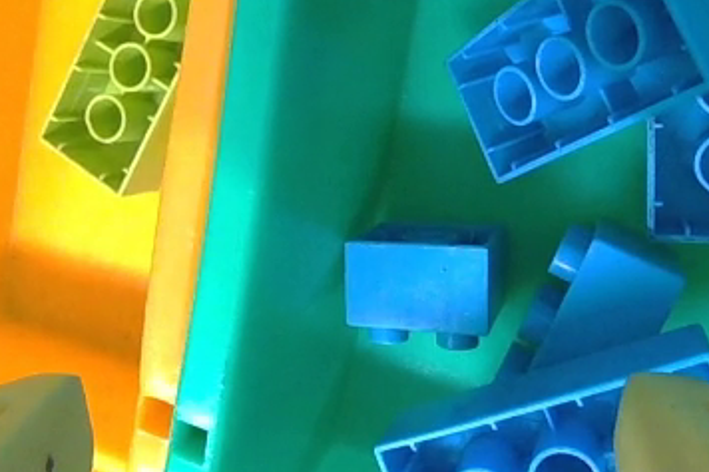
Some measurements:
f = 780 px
Towing the lime green lego at column 108, row 124 and the light blue lego at column 648, row 22 away from the lens together, is the lime green lego at column 108, row 124 the trailing one? Answer: No.
If the light blue lego at column 648, row 22 were stacked directly on top of the lime green lego at column 108, row 124, which way would the light blue lego at column 648, row 22 have to shift sideways in the image: right or left? Answer: Left.
To crop this photo so the light blue lego at column 648, row 22 stays in but the lime green lego at column 108, row 124 is cut off, which side should I trim from, right or left? Answer: Left.
